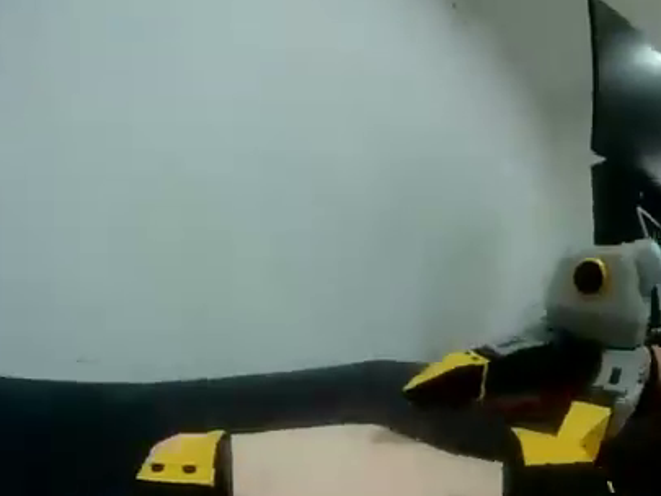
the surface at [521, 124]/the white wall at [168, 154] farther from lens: The surface at [521, 124].
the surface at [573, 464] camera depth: 2.5 inches.
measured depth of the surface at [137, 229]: 18.3 inches.
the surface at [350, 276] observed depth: 29.2 inches.
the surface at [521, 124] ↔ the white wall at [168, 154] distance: 64.0 inches.
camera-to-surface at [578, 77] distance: 54.9 inches.
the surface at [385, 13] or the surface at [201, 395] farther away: The surface at [385, 13].
